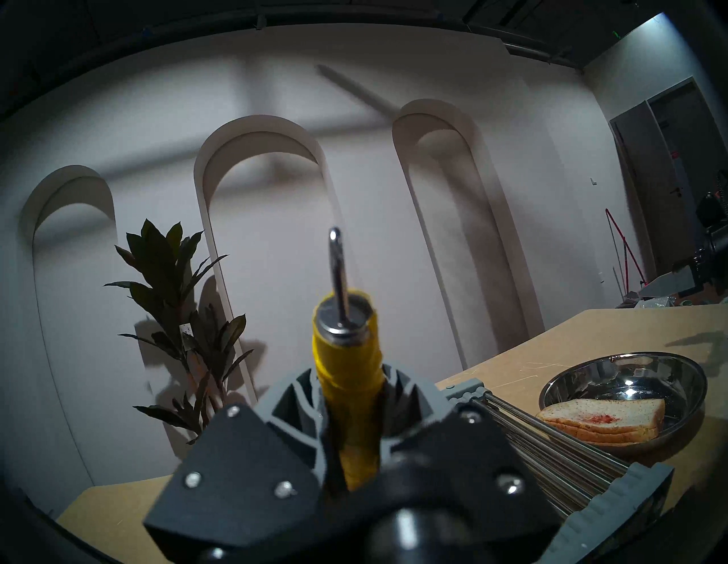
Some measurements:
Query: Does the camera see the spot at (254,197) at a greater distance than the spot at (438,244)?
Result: no
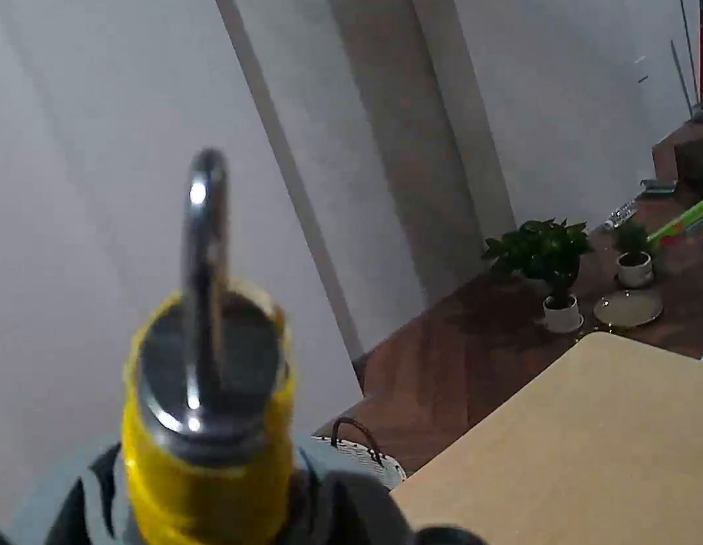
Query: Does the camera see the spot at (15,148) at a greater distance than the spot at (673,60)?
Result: no
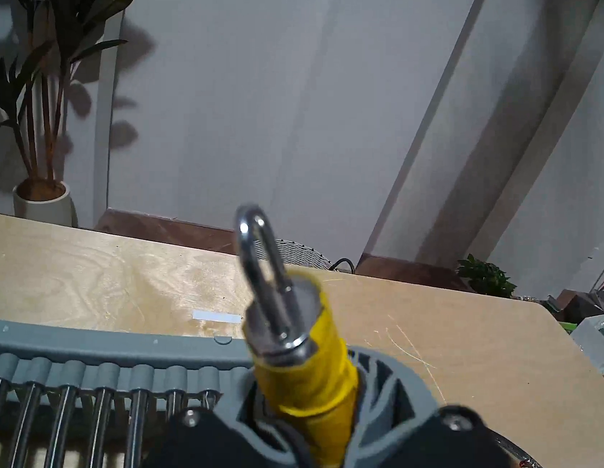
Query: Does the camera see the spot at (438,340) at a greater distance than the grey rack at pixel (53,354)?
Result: yes
